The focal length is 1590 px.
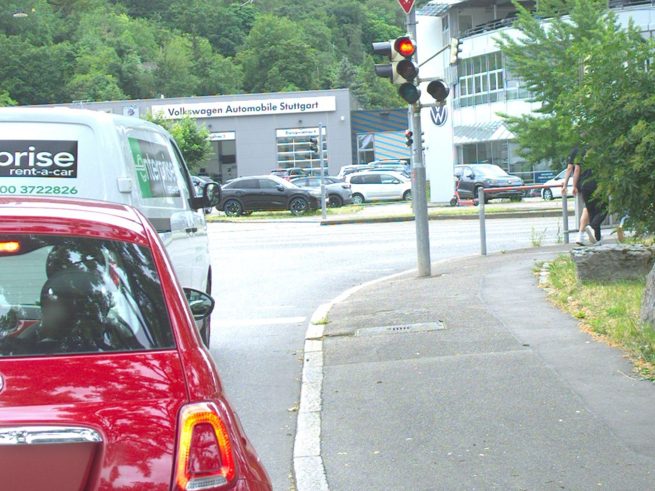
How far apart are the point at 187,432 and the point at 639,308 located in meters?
9.81

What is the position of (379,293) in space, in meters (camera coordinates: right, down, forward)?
(0.62, 0.56, 18.62)

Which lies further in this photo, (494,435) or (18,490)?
(494,435)

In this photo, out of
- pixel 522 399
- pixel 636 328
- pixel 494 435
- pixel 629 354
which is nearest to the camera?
pixel 494 435

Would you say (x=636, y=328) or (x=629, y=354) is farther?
(x=636, y=328)

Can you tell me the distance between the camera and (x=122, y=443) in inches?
164

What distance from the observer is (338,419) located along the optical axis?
956 centimetres

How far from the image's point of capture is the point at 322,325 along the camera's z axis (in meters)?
14.7

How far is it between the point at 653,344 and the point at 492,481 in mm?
3919

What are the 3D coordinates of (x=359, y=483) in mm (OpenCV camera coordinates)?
(153, 1138, 7656)

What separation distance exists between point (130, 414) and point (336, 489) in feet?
11.3

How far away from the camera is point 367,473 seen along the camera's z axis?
7925 mm

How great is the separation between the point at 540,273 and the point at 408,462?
1078cm

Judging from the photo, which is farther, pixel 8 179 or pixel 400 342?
pixel 400 342

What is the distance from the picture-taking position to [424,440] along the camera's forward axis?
28.4 ft

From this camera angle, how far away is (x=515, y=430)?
8.84 meters

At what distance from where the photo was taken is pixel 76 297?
165 inches

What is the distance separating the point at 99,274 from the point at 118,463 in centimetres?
103

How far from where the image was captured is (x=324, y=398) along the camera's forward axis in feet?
34.1

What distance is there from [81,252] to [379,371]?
23.5 ft

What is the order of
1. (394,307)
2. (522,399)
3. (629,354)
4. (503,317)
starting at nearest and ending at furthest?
(522,399) < (629,354) < (503,317) < (394,307)

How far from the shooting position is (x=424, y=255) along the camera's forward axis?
25.2 m

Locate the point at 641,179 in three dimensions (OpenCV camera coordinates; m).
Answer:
(3.59, -0.75, 18.20)
